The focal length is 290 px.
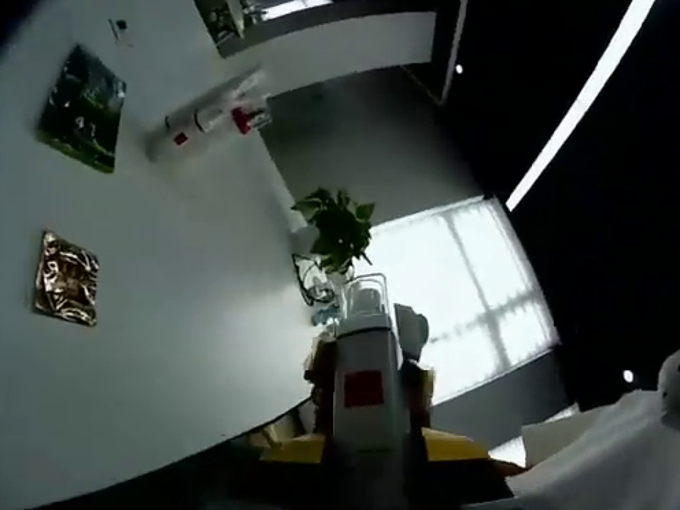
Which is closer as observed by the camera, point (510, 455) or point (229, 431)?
point (229, 431)

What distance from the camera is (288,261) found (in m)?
1.027

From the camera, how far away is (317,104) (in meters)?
3.303

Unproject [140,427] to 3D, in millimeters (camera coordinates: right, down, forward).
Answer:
(-168, 127, 162)

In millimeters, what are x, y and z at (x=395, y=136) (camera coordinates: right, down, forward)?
(595, -1376, 3088)

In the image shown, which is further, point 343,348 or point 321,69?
point 321,69

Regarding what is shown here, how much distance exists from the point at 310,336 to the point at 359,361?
859mm

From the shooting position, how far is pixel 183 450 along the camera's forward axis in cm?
19.3

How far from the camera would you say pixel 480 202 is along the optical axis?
9.277 feet

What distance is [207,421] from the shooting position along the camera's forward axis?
25.3cm

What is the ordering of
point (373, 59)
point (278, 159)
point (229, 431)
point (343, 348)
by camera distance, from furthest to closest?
point (278, 159) → point (373, 59) → point (229, 431) → point (343, 348)

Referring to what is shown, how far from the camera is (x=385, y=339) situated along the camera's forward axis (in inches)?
4.62

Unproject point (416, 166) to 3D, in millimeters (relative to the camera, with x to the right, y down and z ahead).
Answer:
(791, -973, 2956)

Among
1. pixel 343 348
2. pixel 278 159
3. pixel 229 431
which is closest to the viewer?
pixel 343 348

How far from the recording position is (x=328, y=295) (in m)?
1.375

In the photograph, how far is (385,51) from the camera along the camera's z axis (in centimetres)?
243.5

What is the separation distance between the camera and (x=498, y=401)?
7.048 feet

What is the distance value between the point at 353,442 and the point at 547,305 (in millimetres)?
3164

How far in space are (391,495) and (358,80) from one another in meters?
4.162

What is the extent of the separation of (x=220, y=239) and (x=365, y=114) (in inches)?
127.10

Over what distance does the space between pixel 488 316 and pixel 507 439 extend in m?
1.262

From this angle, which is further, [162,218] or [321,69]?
[321,69]

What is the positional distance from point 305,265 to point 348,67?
242.2 cm
